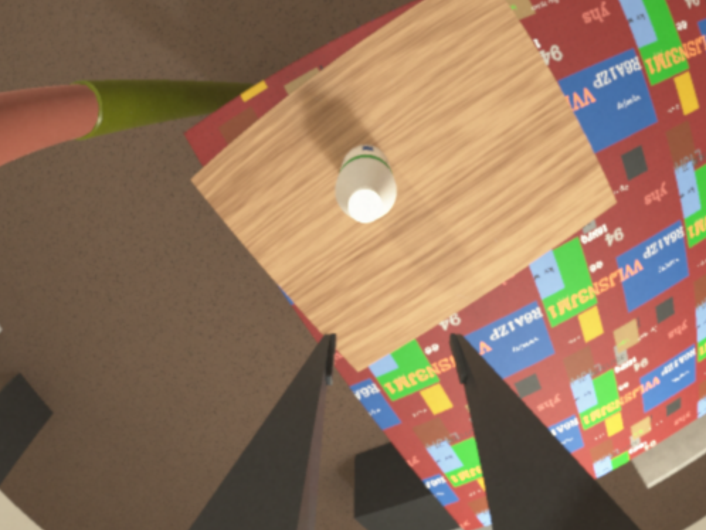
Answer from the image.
Range to the bottle at x=365, y=177? In millimeters, please.
around 395 mm
What's the camera depth reading for the spot at x=44, y=61? In millimeters, please.
around 1326 mm
If you measured straight from the spot at x=682, y=104 to the spot at x=287, y=166 with a ruler, what would you get? In millimeters, please.
around 619 mm
Is it more than 300 mm from the camera to the spot at x=498, y=14? True or false?
true
Please identify which of the spot at x=7, y=51 and the spot at x=287, y=166 is nearest the camera.
the spot at x=287, y=166
